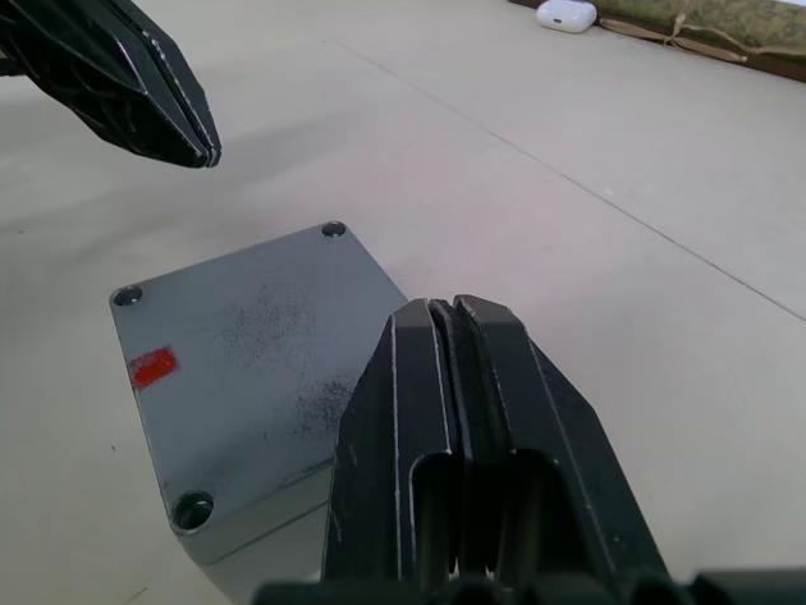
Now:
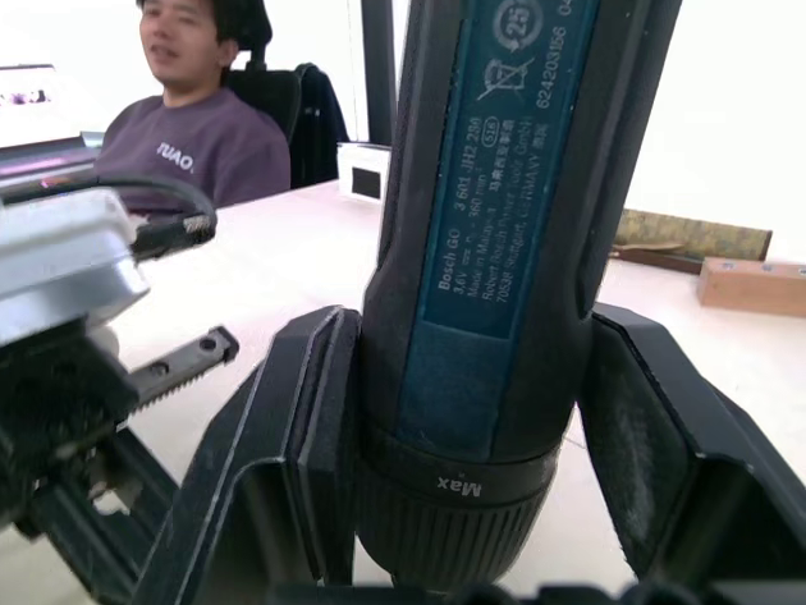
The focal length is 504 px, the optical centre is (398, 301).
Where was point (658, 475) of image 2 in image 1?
on the gripper
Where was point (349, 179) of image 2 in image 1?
out of view
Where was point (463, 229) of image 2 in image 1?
out of view
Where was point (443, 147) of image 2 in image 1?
out of view
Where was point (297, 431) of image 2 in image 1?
on the gripper
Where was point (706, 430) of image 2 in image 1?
on the gripper
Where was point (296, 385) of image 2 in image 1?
on the gripper
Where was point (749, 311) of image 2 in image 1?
out of view
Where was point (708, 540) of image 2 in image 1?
on the gripper
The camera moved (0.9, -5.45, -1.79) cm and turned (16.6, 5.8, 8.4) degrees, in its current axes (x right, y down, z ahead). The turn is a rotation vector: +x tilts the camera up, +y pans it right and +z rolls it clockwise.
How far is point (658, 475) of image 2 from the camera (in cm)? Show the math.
Same point in image 1: it moves with the camera, so can't triangulate
Estimated depth: about 6.2 cm
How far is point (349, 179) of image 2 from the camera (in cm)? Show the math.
Same point in image 1: out of view, so can't triangulate
Estimated depth: about 71.0 cm
